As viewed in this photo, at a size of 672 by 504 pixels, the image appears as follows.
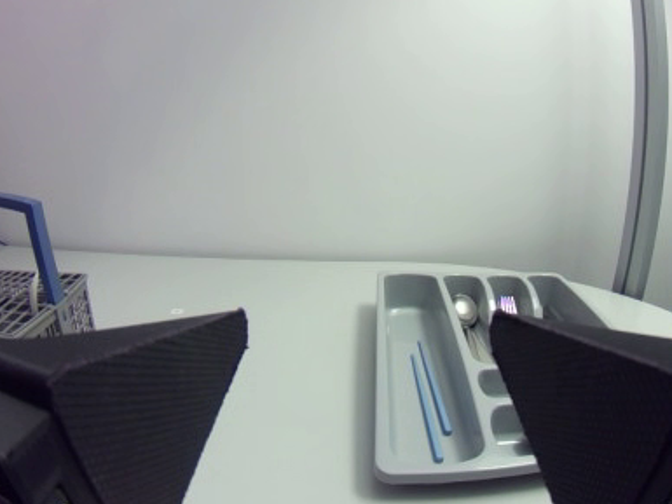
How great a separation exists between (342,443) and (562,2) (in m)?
0.935

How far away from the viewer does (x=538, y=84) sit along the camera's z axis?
712 mm

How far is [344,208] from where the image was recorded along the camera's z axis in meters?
0.798

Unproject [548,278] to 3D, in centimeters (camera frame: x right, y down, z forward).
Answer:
(32.1, 4.5, 54.1)

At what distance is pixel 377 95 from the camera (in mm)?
732

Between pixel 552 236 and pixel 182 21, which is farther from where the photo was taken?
pixel 552 236

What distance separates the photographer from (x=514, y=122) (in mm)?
740

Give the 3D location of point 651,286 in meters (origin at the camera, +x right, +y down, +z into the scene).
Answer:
(0.859, 0.118, 0.836)

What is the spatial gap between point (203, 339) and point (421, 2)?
0.805 metres

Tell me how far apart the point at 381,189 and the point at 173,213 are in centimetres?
44.5

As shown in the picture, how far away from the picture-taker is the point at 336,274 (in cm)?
72.7

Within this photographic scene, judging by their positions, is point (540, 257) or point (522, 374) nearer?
point (522, 374)

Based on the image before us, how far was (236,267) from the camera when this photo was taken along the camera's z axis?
753mm

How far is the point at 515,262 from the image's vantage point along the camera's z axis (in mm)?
830

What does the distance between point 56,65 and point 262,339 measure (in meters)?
0.824

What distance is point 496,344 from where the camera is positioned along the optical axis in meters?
0.108

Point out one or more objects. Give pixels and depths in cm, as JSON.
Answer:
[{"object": "organizer", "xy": [407, 431], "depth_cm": 32.7}]

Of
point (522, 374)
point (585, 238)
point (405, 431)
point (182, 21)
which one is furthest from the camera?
point (585, 238)
